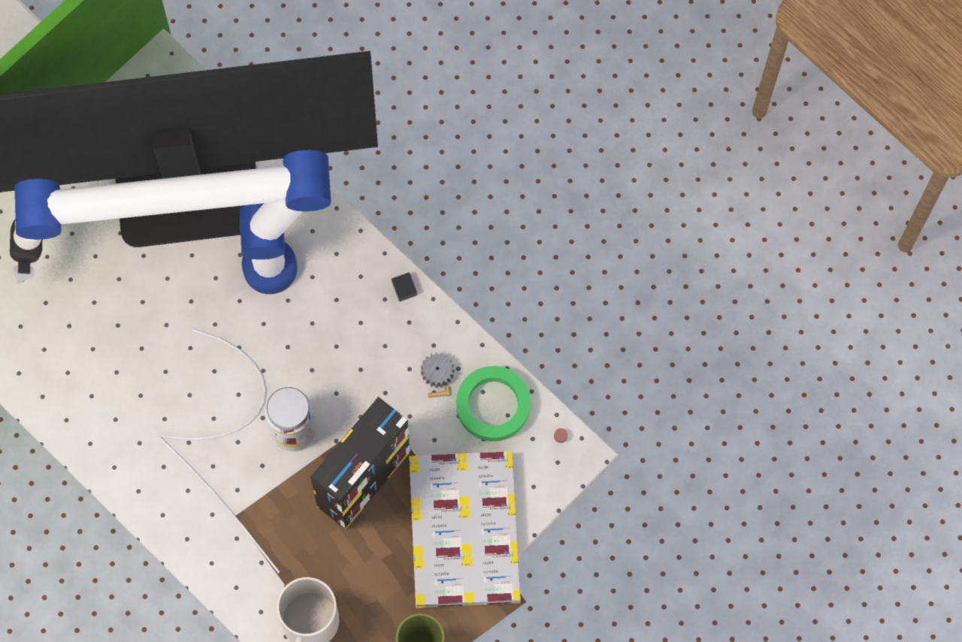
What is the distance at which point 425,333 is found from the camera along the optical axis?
4.230 meters

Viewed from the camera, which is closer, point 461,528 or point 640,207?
point 461,528

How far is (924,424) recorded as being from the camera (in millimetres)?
5086

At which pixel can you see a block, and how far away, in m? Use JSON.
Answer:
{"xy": [403, 286], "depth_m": 4.233}

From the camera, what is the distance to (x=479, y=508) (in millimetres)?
4126

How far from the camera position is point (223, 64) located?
5275 mm

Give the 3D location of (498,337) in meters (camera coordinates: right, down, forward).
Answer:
(0.033, 0.032, 5.125)

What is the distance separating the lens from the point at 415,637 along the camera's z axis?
4.090 meters

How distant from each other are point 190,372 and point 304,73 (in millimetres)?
576

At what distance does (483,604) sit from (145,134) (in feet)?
2.829

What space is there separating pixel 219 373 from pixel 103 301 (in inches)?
8.48

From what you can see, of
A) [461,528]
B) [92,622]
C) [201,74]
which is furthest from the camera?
[92,622]

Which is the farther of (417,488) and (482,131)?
(482,131)

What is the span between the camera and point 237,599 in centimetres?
411.0

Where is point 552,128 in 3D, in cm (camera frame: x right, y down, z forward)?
(13.6, -36.9, 524.4)

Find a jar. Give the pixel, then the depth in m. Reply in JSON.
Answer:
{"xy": [290, 419], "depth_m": 4.050}

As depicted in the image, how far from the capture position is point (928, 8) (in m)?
4.824

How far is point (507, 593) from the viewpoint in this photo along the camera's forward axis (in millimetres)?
4089

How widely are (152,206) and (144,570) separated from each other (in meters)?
1.288
